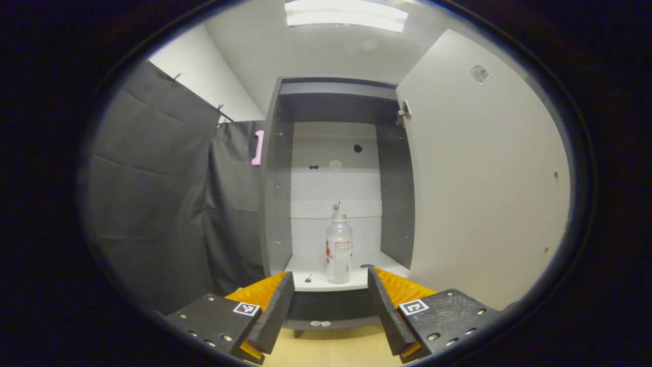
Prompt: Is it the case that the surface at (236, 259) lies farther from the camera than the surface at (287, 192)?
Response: Yes.

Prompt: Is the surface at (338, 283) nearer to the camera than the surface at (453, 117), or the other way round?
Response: The surface at (453, 117).

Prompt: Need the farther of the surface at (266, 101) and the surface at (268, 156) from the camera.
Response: The surface at (266, 101).

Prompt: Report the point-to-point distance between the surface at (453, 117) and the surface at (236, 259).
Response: 1.223 m.

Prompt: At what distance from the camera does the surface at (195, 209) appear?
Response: 0.794 m.

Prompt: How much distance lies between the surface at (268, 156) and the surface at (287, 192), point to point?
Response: 0.239 m.

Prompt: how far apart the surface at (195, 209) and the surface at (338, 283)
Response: 0.983 m.

